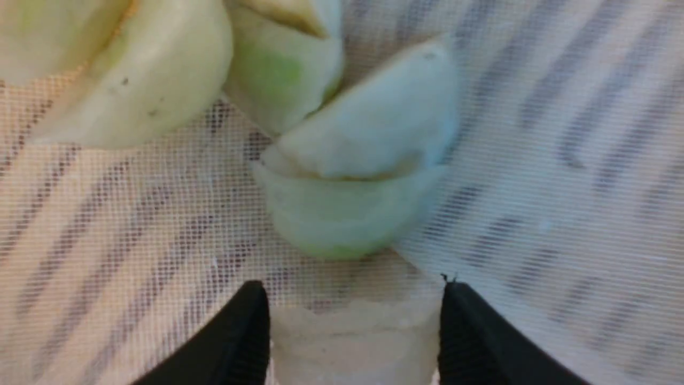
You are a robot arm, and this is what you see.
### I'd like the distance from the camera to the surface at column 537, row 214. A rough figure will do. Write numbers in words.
twelve centimetres

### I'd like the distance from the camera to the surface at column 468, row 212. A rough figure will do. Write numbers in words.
thirteen centimetres

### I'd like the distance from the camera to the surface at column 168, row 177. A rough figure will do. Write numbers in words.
thirteen centimetres

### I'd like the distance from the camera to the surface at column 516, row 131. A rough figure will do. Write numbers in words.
twelve centimetres

